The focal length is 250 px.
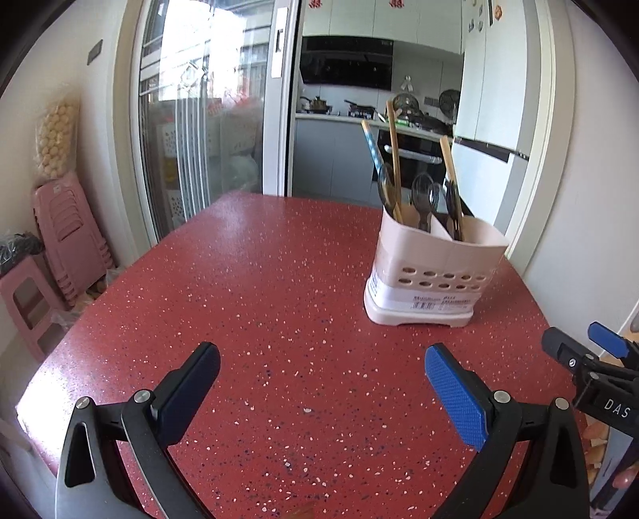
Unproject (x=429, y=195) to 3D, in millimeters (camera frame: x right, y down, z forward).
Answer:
(118, -86, 245)

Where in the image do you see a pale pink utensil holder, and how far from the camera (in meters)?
(431,271), 0.221 meters

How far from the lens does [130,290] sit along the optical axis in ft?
0.969

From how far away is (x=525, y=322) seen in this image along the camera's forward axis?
0.966ft

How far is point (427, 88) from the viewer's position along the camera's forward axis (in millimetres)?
1589

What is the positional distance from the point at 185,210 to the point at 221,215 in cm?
37.7

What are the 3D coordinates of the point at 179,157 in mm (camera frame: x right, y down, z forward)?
(-473, -382, 655)

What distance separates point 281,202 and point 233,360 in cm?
45.1

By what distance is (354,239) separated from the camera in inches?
18.17

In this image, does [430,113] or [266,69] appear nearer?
[266,69]

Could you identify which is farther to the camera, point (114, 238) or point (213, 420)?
point (114, 238)

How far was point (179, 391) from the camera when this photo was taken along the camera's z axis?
0.069 meters

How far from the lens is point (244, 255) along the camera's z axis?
1.282ft

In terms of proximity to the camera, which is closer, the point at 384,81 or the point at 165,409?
the point at 165,409

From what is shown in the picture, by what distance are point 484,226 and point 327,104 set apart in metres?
2.253

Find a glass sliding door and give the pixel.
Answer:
(208, 111)

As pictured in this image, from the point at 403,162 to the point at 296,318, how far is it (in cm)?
175.3

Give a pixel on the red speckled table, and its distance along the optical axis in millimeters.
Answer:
(260, 299), 310 millimeters

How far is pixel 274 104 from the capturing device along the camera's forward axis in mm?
479

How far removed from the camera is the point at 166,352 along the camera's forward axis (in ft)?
0.740
